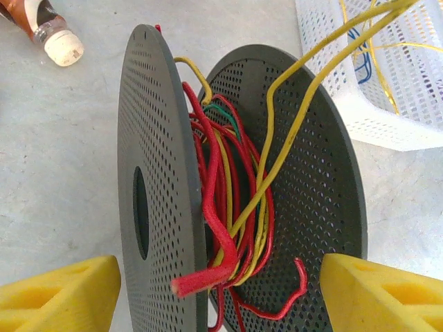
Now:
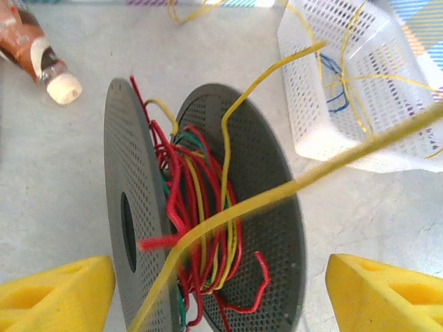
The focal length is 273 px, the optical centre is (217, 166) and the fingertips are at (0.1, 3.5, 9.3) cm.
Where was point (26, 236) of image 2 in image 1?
[25, 208]
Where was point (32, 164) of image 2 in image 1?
[30, 131]
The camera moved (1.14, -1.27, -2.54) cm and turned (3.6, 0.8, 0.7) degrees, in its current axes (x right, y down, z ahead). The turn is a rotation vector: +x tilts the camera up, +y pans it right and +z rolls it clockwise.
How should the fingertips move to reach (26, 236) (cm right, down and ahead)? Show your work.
In image 1: (25, 208)
Lens distortion: small
Corrected for the turn = (25, 208) rotated by (-3.6, -0.8, -0.7) degrees = (18, 229)
Parallax in x = 18 - 26 = -8 px, too small to triangulate
Depth: about 24.3 cm
Right of the camera: about -17.3 cm
Down from the camera: about 6.3 cm
From the fingertips = (right, down, depth) - fingertips = (-17.3, 6.3, 24.3) - (0.1, 3.5, 9.3) = (-17.4, 2.8, 15.0) cm
Would closing now pinch that exact spot? no
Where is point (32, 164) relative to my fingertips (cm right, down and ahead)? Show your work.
In image 1: (30, 131)
Lens distortion: small
Corrected for the turn = (30, 131) rotated by (-3.6, -0.8, -0.7) degrees = (25, 150)
Parallax in y = 150 - 164 = -14 px
Pixels from centre = 150 - 166 = -16 px
Depth = (focal length * move down - pixels from centre * move ahead) / parallax = (273 * (-1.27) - (-16) * (-2.54)) / (-14) = (-346.71 - 40.64) / (-14) = -387.35 / (-14) = 27.7 cm
Right of the camera: about -19.1 cm
Down from the camera: about -0.2 cm
From the fingertips = (right, down, depth) - fingertips = (-19.1, -0.2, 27.7) - (0.1, 3.5, 9.3) = (-19.2, -3.7, 18.4) cm
Would closing now pinch that exact spot? no
